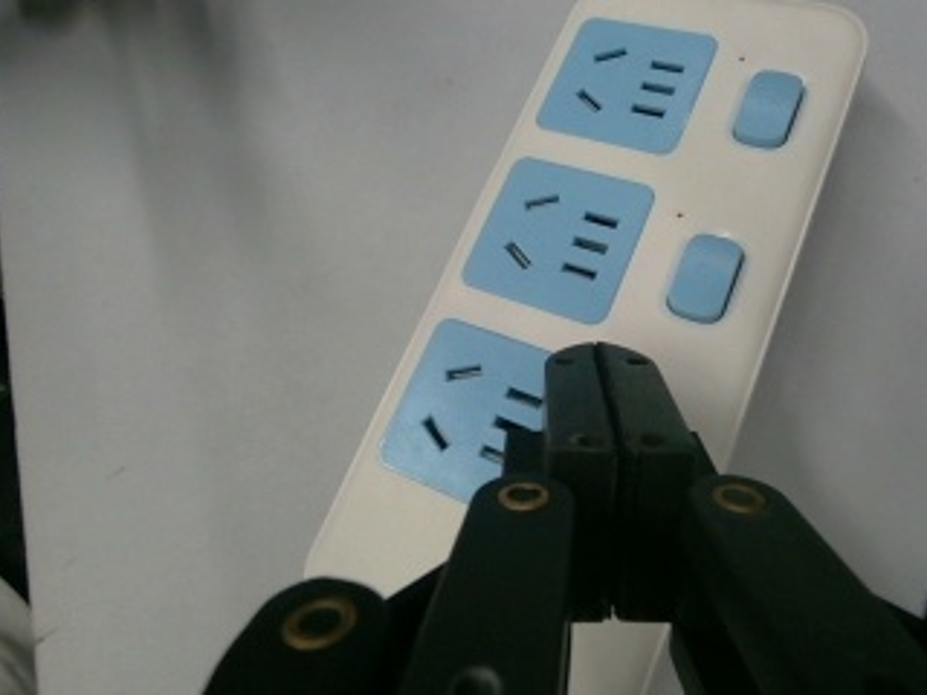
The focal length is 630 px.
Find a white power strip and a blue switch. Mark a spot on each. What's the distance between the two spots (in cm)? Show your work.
White power strip: at (630, 244), depth ≈ 13.2 cm
Blue switch: at (774, 91), depth ≈ 13.5 cm
Difference across the image ≈ 4.6 cm
Depth difference = 13.5 - 13.2 = 0.3 cm
Distance = sqrt(difference across the image^2 + depth difference^2) = sqrt(4.6^2 + 0.3^2) = 4.6 cm
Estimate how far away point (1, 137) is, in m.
0.238
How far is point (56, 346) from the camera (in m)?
0.198
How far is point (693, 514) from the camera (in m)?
0.067
